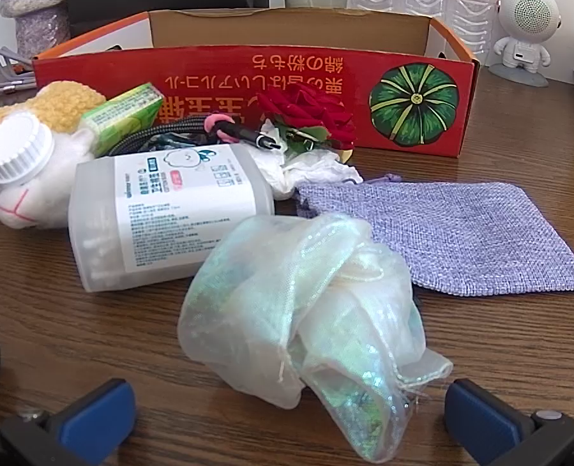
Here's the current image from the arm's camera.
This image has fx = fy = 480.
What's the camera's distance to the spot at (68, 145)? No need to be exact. Approximately 23 centimetres.
